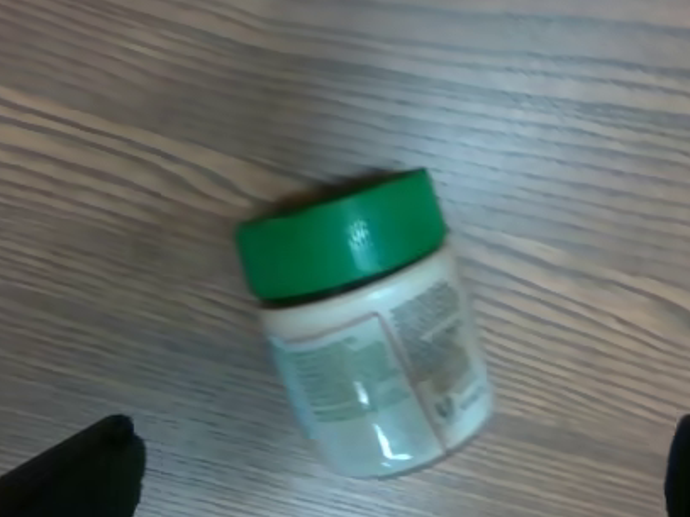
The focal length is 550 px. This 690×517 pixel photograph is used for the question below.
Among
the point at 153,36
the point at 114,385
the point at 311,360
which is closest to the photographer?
the point at 311,360

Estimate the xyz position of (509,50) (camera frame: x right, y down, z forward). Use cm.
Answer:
(6.3, -8.0, 20.7)

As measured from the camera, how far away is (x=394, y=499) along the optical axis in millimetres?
236

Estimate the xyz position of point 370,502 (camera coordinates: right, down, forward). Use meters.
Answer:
(0.011, 0.105, 0.236)

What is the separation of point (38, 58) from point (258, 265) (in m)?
0.12

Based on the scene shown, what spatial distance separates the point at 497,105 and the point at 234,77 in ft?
0.33

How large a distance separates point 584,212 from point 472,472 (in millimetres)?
120

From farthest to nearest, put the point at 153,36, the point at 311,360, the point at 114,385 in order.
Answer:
the point at 114,385 > the point at 153,36 > the point at 311,360

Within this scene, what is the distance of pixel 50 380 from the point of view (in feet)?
0.73

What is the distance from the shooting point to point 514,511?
23.9cm

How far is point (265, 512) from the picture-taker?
0.773 ft

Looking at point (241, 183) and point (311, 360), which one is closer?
point (311, 360)

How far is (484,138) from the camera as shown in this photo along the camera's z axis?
21.2 centimetres

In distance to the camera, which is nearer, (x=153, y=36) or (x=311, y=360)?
(x=311, y=360)

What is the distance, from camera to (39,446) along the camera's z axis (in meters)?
0.23

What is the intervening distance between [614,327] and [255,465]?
16.2 cm

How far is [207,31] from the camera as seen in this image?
20.3 centimetres

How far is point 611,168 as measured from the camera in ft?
0.70

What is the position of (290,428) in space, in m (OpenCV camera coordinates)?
(-0.022, 0.070, 0.230)

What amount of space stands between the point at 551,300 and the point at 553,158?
0.191ft

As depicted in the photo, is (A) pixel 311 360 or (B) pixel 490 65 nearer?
(A) pixel 311 360

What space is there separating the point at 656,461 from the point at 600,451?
2.8cm

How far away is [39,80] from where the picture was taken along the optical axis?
204mm
